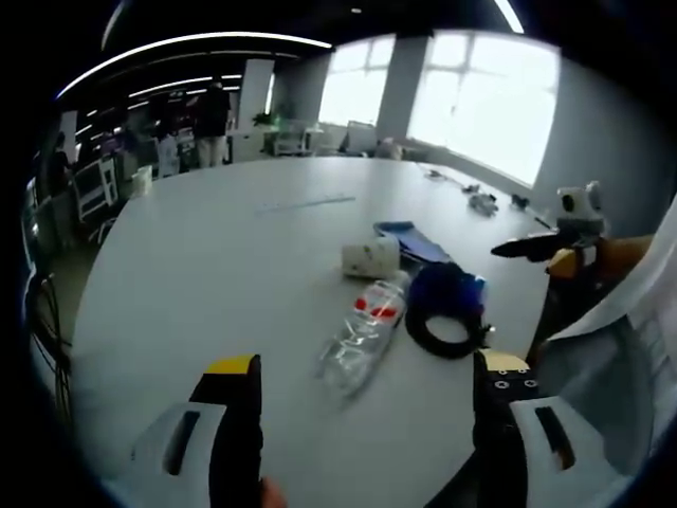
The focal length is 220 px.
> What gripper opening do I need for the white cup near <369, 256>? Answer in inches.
~2.3 in.
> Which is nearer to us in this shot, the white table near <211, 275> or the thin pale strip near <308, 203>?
The white table.
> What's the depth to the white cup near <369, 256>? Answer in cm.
~31.7 cm.
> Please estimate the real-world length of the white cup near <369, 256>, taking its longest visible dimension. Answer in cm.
~8.2 cm.
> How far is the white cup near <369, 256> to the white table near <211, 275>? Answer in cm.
~24.6 cm.
